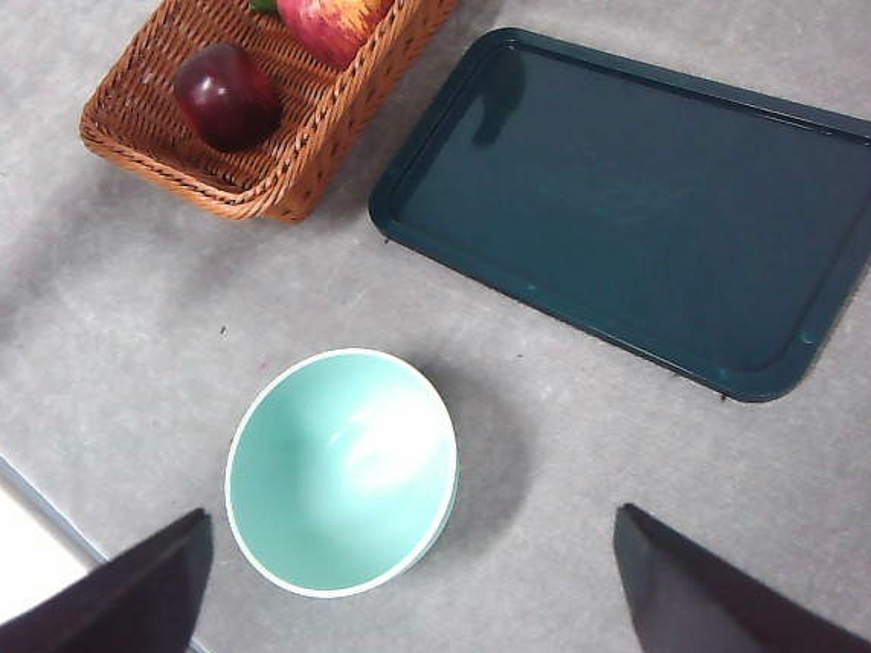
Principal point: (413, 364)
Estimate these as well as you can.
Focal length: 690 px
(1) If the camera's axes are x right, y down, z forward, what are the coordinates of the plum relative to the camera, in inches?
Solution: (-4.8, -6.9, 17.6)
